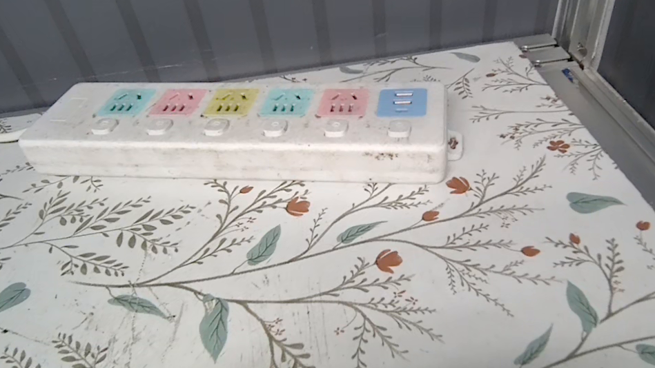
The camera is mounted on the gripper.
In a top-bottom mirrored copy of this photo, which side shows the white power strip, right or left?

Left.

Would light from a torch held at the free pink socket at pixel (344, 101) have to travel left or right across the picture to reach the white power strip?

Left.

